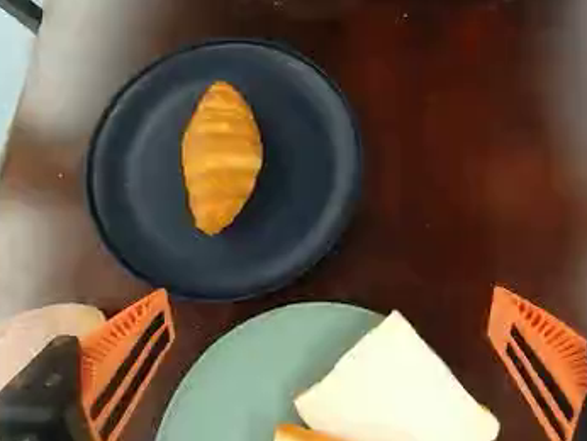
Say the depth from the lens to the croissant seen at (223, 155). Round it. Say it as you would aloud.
thirty-five centimetres
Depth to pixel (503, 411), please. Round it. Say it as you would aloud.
thirty-two centimetres
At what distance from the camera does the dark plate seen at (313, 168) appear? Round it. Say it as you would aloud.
thirty-eight centimetres
